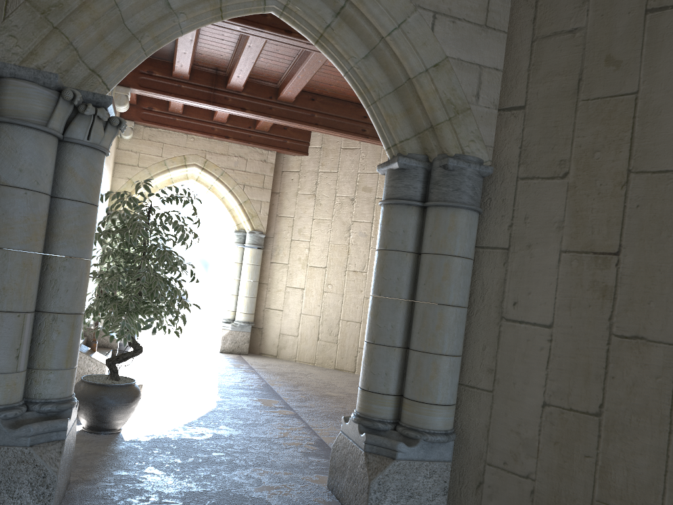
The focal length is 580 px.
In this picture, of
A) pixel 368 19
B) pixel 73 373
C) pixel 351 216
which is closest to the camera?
pixel 73 373

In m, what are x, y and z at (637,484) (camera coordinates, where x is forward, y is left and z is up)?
(2.28, -1.18, -0.80)

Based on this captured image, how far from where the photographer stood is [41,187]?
87.9 inches

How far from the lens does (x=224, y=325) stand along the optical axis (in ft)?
27.0

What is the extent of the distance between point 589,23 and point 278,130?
19.8 ft

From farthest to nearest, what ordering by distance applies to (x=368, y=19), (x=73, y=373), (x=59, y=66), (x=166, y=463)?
(x=166, y=463), (x=368, y=19), (x=73, y=373), (x=59, y=66)

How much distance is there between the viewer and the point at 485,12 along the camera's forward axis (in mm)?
2776

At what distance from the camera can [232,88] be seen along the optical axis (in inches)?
255

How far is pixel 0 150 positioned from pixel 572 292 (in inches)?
92.9

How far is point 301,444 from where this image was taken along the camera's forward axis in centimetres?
394

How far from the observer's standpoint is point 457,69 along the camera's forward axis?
2736mm

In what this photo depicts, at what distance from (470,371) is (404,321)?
15.9 inches

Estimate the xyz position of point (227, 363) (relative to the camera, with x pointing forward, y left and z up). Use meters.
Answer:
(7.18, 1.35, -1.04)

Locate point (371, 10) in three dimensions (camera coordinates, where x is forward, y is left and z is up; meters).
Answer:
(2.60, -0.15, 1.20)

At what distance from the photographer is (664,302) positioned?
89.9 inches

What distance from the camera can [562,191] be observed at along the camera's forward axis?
2611mm

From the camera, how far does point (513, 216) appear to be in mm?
2765

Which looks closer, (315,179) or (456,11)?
(456,11)

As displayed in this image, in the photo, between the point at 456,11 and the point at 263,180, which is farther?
the point at 263,180

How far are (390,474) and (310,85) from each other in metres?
5.05

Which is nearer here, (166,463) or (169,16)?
(169,16)

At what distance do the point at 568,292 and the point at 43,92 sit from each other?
7.50 ft

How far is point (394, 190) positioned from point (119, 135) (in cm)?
585
